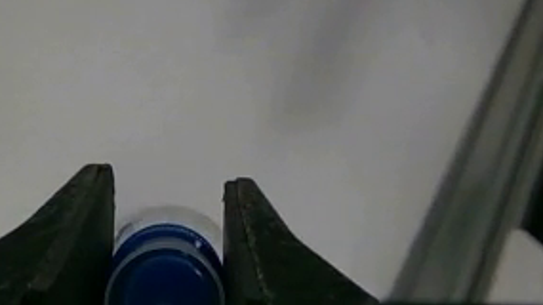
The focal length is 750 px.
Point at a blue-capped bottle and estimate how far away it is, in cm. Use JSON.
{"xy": [164, 300], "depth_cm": 10.9}
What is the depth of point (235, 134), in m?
0.489
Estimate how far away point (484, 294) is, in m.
0.513
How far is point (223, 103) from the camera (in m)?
0.497
